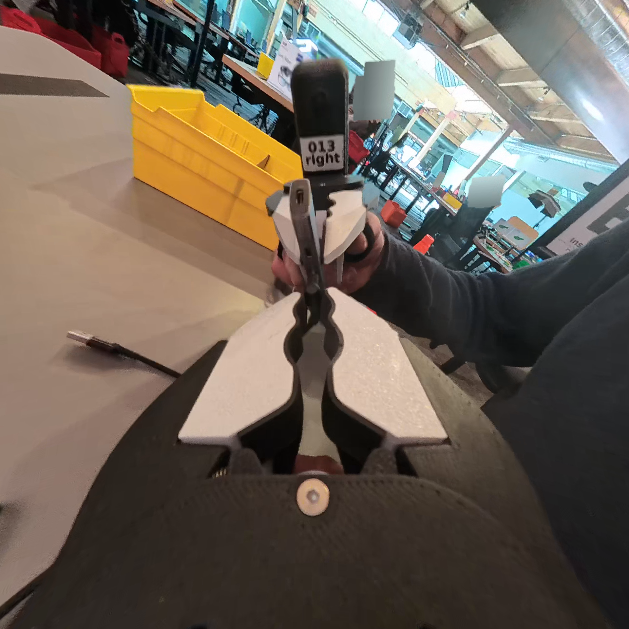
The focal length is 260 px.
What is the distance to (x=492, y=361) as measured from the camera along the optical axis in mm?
410

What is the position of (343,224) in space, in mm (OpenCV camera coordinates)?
(18, -55, 160)

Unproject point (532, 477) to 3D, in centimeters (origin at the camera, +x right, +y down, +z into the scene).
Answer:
(19.3, 14.3, 23.3)

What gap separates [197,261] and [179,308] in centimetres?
8.2

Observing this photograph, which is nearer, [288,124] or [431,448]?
[431,448]

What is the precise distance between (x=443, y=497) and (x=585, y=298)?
398 mm

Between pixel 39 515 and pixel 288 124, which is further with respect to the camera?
pixel 288 124

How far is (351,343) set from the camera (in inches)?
3.60

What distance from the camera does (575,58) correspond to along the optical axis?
9.743 feet

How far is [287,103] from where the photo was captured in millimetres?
1403

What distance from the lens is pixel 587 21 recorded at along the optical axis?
257.1cm

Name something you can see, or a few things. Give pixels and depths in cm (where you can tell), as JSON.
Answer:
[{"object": "grey table", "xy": [102, 272], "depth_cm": 23.8}, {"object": "black usb-c cable plug", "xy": [311, 307]}, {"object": "yellow bin", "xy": [204, 163], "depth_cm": 33.7}, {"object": "hub", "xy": [304, 221], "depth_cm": 12.0}]

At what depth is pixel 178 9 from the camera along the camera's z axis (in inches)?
110.88

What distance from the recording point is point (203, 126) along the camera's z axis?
0.477m

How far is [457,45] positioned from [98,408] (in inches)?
288.60

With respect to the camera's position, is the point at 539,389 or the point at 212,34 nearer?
the point at 539,389

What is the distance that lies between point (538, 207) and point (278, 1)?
5.874 metres

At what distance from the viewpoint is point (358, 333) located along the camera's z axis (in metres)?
0.096
